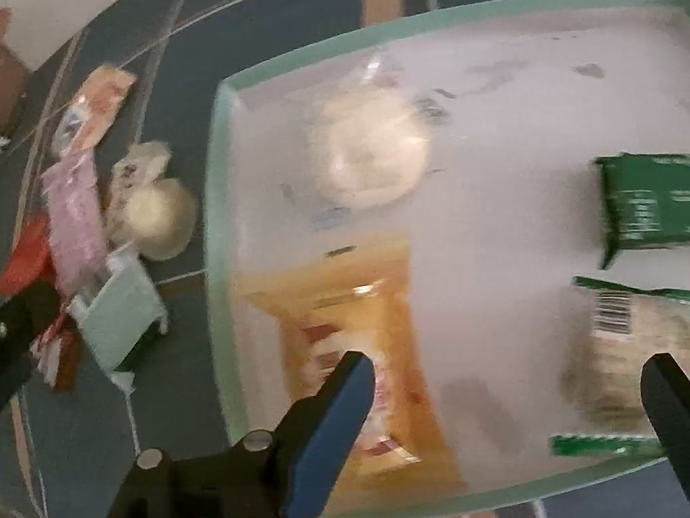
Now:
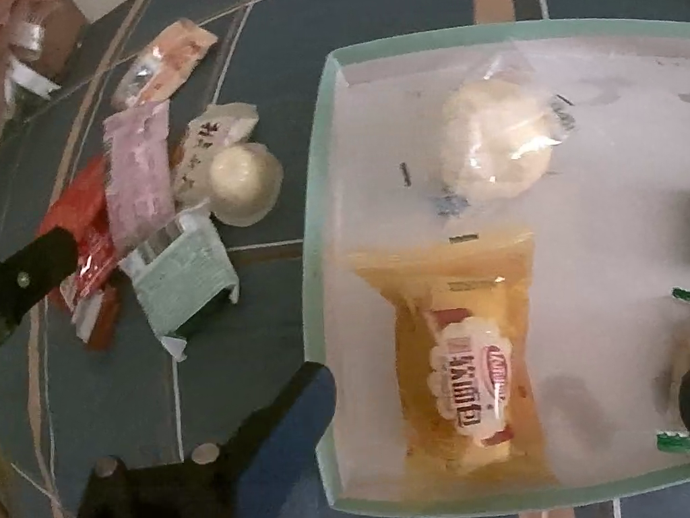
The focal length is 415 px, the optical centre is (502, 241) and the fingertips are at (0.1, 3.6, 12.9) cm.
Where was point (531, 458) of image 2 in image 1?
[434, 464]
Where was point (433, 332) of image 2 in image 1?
[305, 349]
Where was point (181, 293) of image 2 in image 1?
[119, 331]
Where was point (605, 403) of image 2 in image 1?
[511, 404]
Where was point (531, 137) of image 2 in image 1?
[397, 140]
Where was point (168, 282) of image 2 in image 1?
[107, 321]
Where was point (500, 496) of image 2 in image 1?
[416, 503]
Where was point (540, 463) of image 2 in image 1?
[447, 468]
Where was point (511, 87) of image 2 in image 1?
[375, 91]
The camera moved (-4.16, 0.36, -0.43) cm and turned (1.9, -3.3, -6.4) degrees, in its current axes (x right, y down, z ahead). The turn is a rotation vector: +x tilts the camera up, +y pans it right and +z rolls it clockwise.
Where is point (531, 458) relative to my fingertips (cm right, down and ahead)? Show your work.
In image 1: (434, 464)
Lens distortion: too large to triangulate
Estimated depth ≈ 15.8 cm
Right of the camera ≈ 1.2 cm
Down from the camera ≈ 9.1 cm
From the fingertips = (right, down, depth) - fingertips = (1.2, 9.1, 15.8) - (0.1, 3.6, 12.9) = (1.1, 5.5, 2.9) cm
Between the fingers? no
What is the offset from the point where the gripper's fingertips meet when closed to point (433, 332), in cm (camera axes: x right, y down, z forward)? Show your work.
In image 1: (305, 349)
Lens distortion: too large to triangulate
Estimated depth ≈ 13.6 cm
Right of the camera = (x - centre x) · depth / focal length = (433 - 502) · 13.6 / 415 = -2.3 cm
Down from the camera = (y - centre y) · depth / focal length = (332 - 241) · 13.6 / 415 = 3.0 cm
From the fingertips = (right, down, depth) - fingertips = (-2.3, 3.0, 13.6) - (0.1, 3.6, 12.9) = (-2.4, -0.6, 0.7) cm
Between the fingers? maybe
